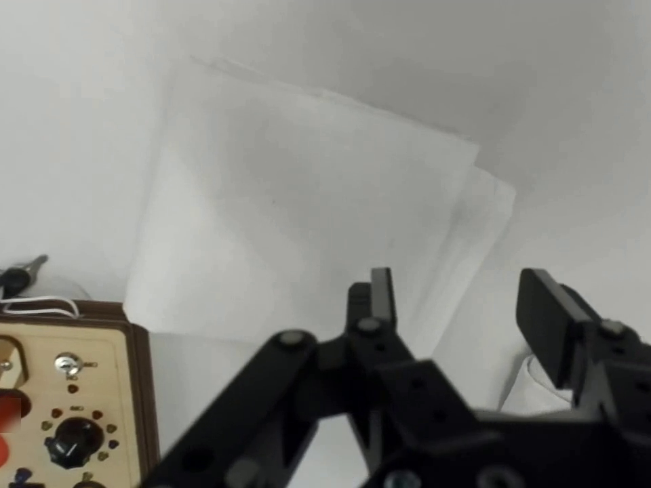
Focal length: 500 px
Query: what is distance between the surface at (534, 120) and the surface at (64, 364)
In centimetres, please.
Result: Around 29.6 centimetres.
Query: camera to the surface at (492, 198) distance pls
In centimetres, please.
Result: Around 27.5 centimetres.
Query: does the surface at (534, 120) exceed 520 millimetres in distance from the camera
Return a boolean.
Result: False
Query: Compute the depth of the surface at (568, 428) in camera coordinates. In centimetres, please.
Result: Around 9.1 centimetres.
